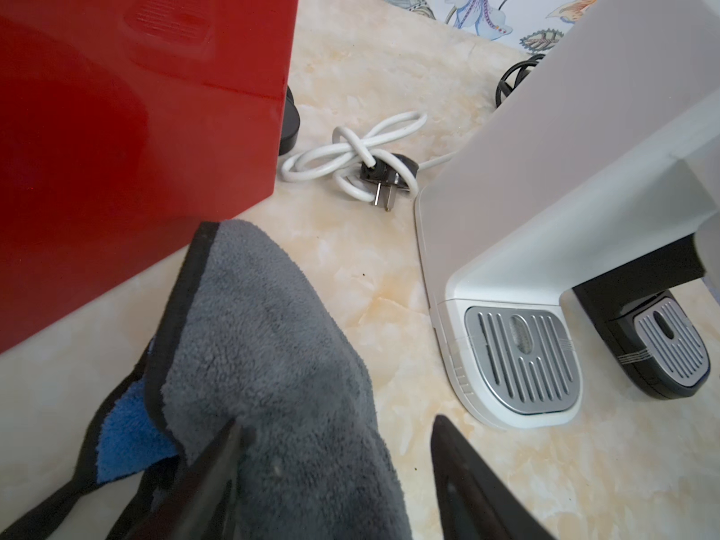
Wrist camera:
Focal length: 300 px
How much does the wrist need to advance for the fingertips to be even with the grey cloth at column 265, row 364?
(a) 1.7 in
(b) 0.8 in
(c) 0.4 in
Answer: c
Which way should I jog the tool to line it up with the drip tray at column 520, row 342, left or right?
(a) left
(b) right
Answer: b
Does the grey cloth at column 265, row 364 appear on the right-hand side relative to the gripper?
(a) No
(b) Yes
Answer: a
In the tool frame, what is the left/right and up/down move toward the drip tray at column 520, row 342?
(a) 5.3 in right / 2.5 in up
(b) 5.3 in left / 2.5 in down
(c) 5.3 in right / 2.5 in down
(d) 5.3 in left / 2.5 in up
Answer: c
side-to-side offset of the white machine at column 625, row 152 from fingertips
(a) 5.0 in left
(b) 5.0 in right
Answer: b
